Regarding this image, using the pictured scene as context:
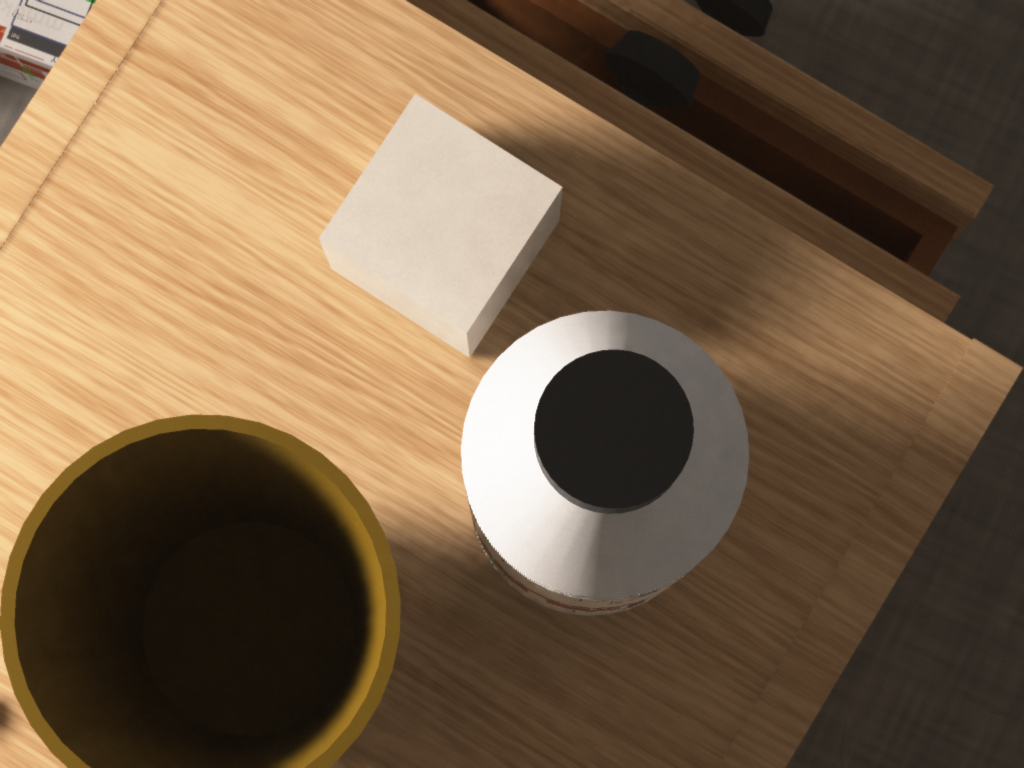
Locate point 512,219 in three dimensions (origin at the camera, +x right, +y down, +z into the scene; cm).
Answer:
(0.0, -3.8, 58.4)

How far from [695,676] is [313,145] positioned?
0.16 metres

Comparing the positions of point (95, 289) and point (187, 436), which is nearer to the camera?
point (187, 436)

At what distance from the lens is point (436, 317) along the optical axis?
0.59m

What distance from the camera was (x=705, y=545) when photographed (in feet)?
1.67

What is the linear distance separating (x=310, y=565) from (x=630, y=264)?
4.27 inches

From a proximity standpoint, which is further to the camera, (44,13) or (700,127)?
(44,13)

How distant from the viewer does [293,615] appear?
0.61m

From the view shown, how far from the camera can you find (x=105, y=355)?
0.62m

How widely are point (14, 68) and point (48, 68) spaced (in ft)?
0.11

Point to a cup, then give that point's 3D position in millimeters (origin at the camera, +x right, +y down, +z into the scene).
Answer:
[200, 602], at (-75, 53, 610)

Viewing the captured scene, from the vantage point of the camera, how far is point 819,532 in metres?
0.62

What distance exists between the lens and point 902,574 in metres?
1.01

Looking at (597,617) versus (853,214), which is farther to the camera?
(853,214)

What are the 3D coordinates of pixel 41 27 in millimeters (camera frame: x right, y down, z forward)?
(-181, -137, 968)

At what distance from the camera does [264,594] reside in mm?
610

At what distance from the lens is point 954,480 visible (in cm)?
61.7

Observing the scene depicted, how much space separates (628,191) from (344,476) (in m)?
0.14
